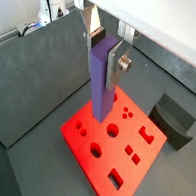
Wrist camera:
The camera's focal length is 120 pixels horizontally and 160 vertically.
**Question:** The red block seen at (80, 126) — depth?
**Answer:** 38.4 cm

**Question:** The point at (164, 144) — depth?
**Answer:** 39.6 cm

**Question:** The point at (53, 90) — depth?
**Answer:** 43.2 cm

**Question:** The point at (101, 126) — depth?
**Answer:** 36.6 cm

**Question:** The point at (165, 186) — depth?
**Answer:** 33.9 cm

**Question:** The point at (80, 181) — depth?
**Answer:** 34.2 cm

